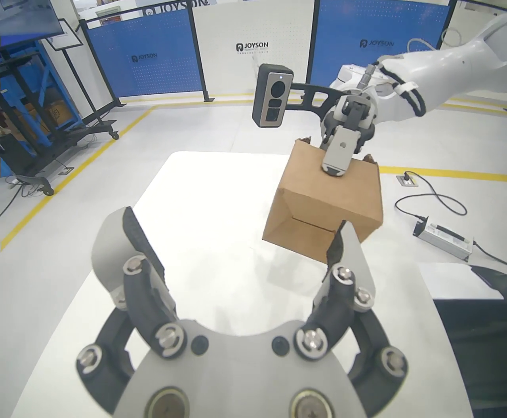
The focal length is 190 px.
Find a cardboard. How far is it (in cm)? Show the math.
Pixel: (312, 202)
Edge pixels: (278, 187), (383, 221)
Span in pixels = √((383 − 278)² + (221 − 187)²) = 110 px
Physical span ≈ 8.0 cm
Distance from the camera = focal length × physical span ÷ span in pixels = 190 × 8.0 ÷ 110 = 13.8 cm
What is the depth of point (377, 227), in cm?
13.8
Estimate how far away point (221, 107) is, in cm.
265.9
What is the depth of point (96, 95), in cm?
269.9
